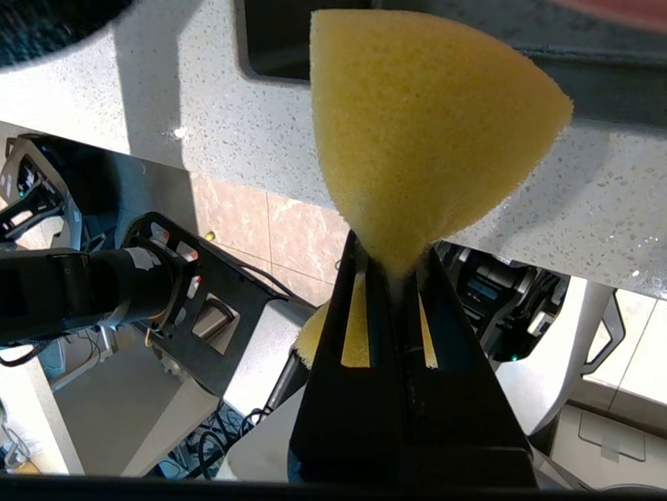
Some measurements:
### How far is the point at (152, 36) from me, looking through this camera?
[a] 0.42 m
[b] 0.23 m
[c] 0.07 m
[d] 0.13 m
[a] 0.42 m

### Looking at this photo, what's the depth of the point at (216, 77)?
[a] 0.61 m
[b] 0.26 m
[c] 0.39 m
[c] 0.39 m

### Work out how far the point at (222, 129) is from the camera's viewpoint.
[a] 0.41 m
[b] 0.21 m
[a] 0.41 m

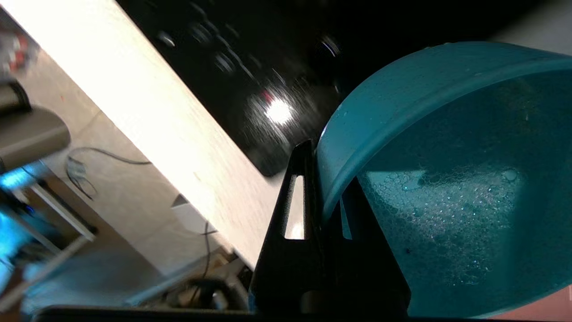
### How far is the point at (477, 185) from me, looking through this camera?
[a] 0.11 m
[b] 0.07 m
[c] 0.18 m
[c] 0.18 m

### Looking at this photo, what's the depth of the point at (312, 70)?
[a] 0.25 m
[b] 0.36 m
[a] 0.25 m

### Work out how far the point at (220, 108) is from the camera's viewpoint.
[a] 0.45 m
[b] 0.27 m
[b] 0.27 m

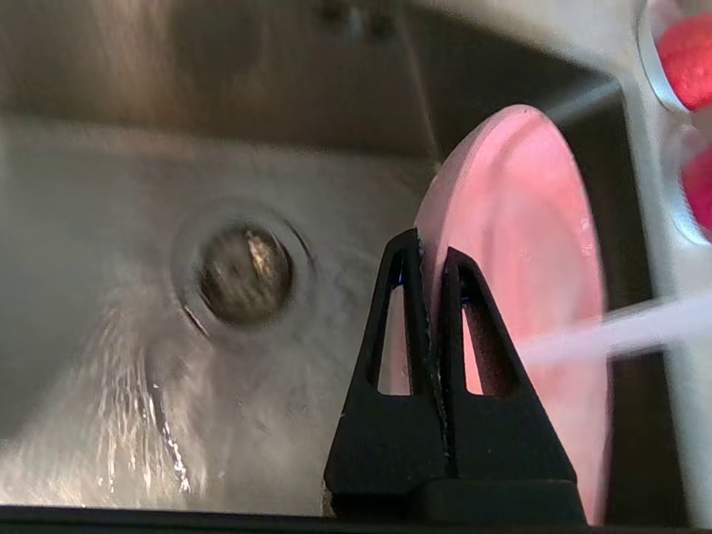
### How far is the point at (84, 391) from me, looking through this camera?
[a] 0.34 m
[b] 0.71 m
[c] 0.08 m
[d] 0.17 m
[a] 0.34 m

### Looking at this photo, what's the depth of the point at (57, 206)?
[a] 0.35 m
[b] 1.16 m
[c] 0.52 m
[d] 0.78 m
[a] 0.35 m

### Work out how far the point at (678, 90) is from the camera's viewpoint.
[a] 0.39 m
[b] 0.69 m
[a] 0.39 m

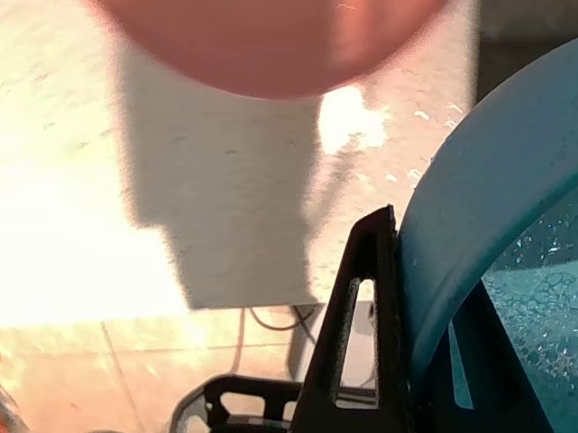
### How far is the point at (289, 7) from me, looking through this camera?
[a] 0.31 m
[b] 0.48 m
[a] 0.31 m

### Looking at this photo, what's the depth of the point at (91, 114)?
[a] 0.33 m
[b] 0.22 m
[c] 0.14 m
[a] 0.33 m

### Work out how far the point at (234, 155) is from the camera's viewpoint.
[a] 0.74 m
[b] 0.34 m
[b] 0.34 m

